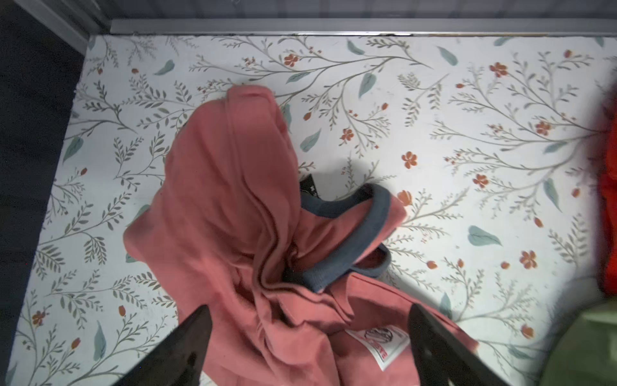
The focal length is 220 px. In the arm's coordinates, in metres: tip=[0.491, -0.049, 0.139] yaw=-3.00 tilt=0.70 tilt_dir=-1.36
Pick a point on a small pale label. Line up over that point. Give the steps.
Small pale label: pixel (386, 341)
Going straight down, the gripper lands at: (311, 292)
Gap right in the picture ≈ 0.056 m
Gap up in the picture ≈ -0.037 m
Picture right, in the arm's axes = (cos(yaw), sin(yaw)) = (cos(-3.00), sin(-3.00)) = (-0.990, -0.141)
Picture up, in the arm's axes = (-sin(yaw), cos(yaw)) = (0.141, -0.990)
Move = gap right * picture right + gap up * picture up = 0.056 * (-0.990, -0.141) + (-0.037) * (0.141, -0.990) = (-0.061, 0.029) m
Goal = tip + move = (0.491, -0.049) + (-0.061, 0.029) = (0.430, -0.020) m
Length of the move = sqrt((-0.061)^2 + 0.029^2) = 0.068 m
Lined up to begin with (within 0.02 m)? 0.068 >= 0.02, so no
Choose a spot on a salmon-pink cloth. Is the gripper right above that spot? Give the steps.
Salmon-pink cloth: pixel (221, 231)
Going straight down, the gripper lands at: (311, 292)
Gap right in the picture ≈ -0.068 m
Gap up in the picture ≈ 0.040 m
Picture right, in the arm's axes = (cos(yaw), sin(yaw)) = (cos(-3.00), sin(-3.00)) = (-0.990, -0.141)
Picture up, in the arm's axes = (-sin(yaw), cos(yaw)) = (0.141, -0.990)
Move = gap right * picture right + gap up * picture up = -0.068 * (-0.990, -0.141) + 0.040 * (0.141, -0.990) = (0.073, -0.030) m
Goal = tip + move = (0.491, -0.049) + (0.073, -0.030) = (0.564, -0.079) m
Length of the move = sqrt(0.073^2 + (-0.030)^2) = 0.079 m
Lined up (within 0.02 m)? 0.079 >= 0.02, so no
